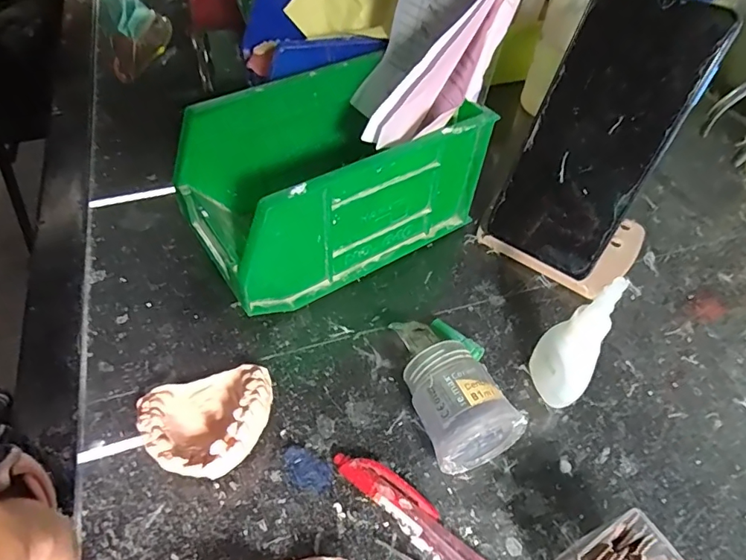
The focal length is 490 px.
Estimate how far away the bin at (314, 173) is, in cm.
30.9
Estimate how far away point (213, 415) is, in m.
0.225
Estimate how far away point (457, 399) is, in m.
0.221
